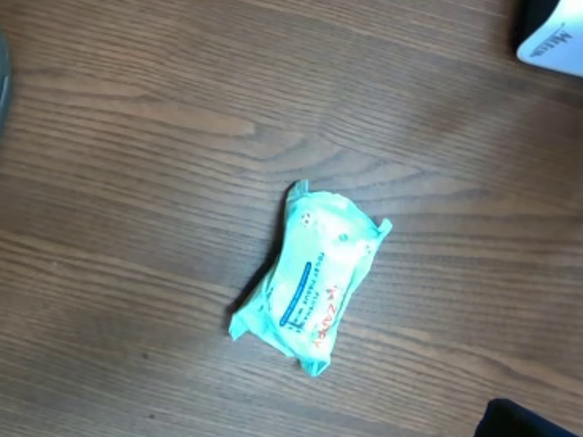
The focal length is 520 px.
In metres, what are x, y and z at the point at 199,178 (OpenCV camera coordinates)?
(-0.069, -0.029, 0.379)

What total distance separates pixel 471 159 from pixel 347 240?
0.421ft

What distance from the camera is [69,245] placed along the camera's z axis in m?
0.359

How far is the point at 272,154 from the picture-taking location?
391 mm

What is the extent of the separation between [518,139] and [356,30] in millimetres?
152

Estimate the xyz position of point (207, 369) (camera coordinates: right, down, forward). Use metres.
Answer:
(-0.062, 0.111, 0.371)

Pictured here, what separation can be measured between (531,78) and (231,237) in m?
0.269

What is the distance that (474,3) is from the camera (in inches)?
16.89

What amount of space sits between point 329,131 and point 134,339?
213mm

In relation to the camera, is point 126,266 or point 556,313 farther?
point 556,313

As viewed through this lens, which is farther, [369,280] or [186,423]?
[369,280]

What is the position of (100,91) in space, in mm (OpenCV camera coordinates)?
(-141, -94, 370)

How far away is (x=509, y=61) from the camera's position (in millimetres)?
431

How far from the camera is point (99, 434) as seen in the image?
35.4 cm

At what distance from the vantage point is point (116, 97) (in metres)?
0.372

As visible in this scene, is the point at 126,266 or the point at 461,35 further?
the point at 461,35

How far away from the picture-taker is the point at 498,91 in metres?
0.427

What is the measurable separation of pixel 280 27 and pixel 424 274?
0.217 m

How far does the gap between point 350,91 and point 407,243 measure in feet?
0.407

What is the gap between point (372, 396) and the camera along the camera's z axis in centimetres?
39.2

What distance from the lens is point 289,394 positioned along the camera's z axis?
0.381 meters
